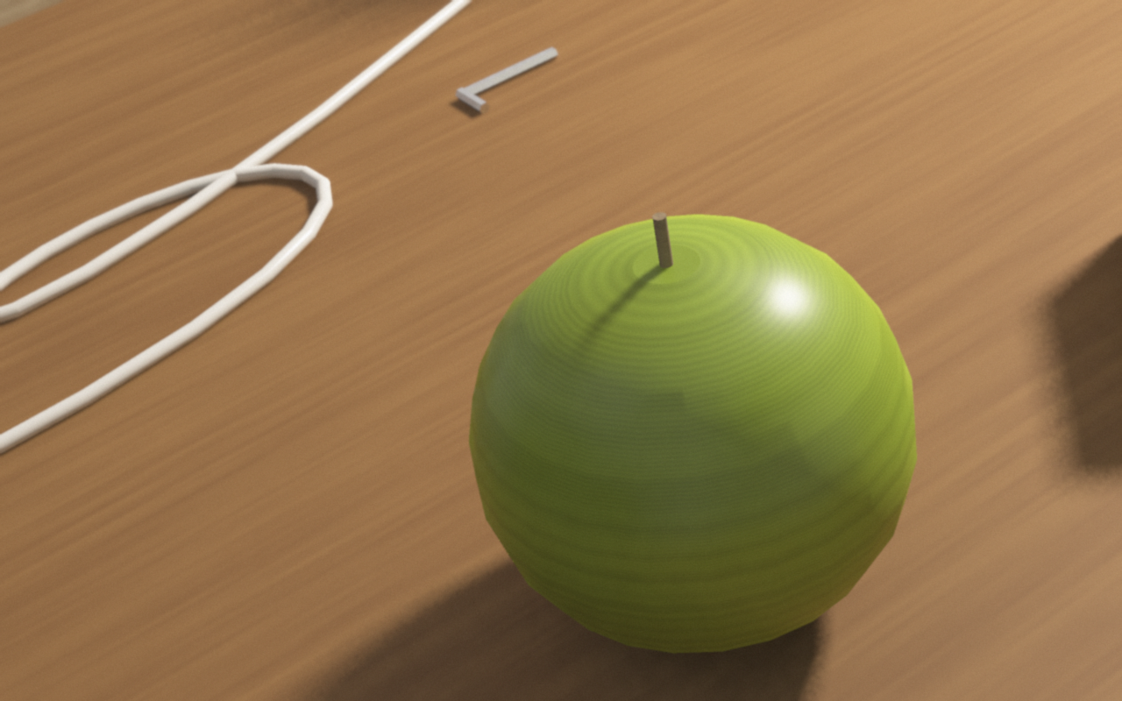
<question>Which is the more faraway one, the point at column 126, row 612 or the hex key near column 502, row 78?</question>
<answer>the hex key near column 502, row 78</answer>
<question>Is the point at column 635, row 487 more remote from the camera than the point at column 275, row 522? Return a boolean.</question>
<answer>false</answer>
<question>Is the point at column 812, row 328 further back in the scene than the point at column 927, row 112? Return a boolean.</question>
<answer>false</answer>
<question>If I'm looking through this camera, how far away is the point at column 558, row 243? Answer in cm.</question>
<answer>roughly 49.2 centimeters</answer>
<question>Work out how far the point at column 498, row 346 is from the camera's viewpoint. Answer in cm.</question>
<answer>roughly 34.8 centimeters</answer>
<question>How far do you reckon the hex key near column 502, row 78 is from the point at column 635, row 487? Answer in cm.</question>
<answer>roughly 26.6 centimeters</answer>
